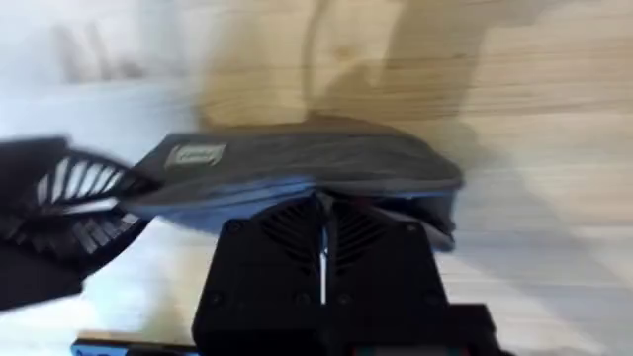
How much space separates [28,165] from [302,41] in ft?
0.60

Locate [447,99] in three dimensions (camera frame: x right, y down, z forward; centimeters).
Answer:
(9.2, -5.3, 26.2)

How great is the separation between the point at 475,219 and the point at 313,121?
0.500 ft

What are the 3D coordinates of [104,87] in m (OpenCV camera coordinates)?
(-0.183, -0.072, 0.306)

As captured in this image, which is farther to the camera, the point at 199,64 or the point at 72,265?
the point at 199,64

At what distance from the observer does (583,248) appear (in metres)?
0.29

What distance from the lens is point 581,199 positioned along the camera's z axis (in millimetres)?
272

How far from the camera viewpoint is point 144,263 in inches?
14.66

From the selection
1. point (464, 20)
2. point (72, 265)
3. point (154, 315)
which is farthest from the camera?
point (154, 315)

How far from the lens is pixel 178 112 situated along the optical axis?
30.2cm

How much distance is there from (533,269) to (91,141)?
0.40 metres

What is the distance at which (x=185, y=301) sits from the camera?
1.256 ft

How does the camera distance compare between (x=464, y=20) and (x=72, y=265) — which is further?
(x=464, y=20)

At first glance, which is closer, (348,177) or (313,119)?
(348,177)

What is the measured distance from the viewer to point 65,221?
21.4cm

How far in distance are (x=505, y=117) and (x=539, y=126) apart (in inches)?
0.95

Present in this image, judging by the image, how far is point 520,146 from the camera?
0.27m

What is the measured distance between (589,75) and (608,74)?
1.1 centimetres

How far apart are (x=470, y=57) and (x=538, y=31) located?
44 mm

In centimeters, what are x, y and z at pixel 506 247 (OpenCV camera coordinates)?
(15.3, 6.2, 29.7)

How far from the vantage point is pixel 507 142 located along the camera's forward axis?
0.872 feet

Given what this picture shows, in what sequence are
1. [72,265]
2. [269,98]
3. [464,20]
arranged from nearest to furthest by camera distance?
[72,265] → [464,20] → [269,98]

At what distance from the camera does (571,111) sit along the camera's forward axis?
25.1 centimetres
